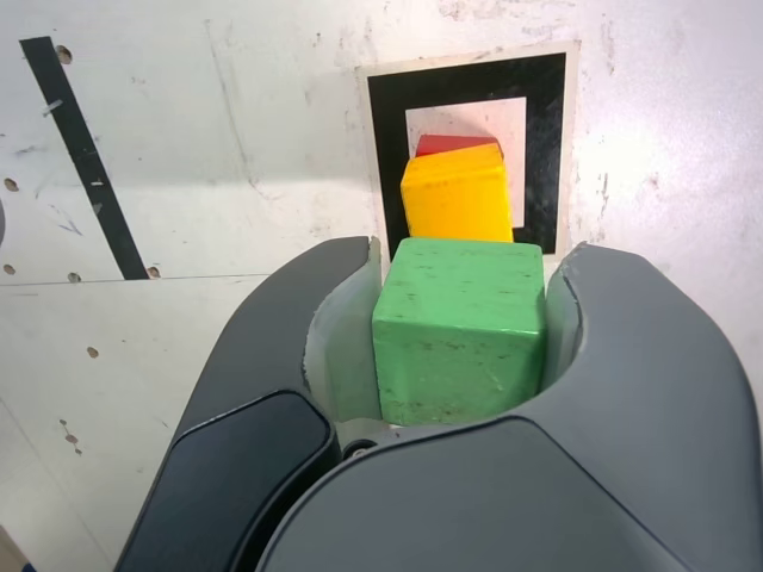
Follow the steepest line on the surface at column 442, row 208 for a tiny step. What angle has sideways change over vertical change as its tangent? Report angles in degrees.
87°

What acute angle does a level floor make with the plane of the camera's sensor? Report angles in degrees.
30°

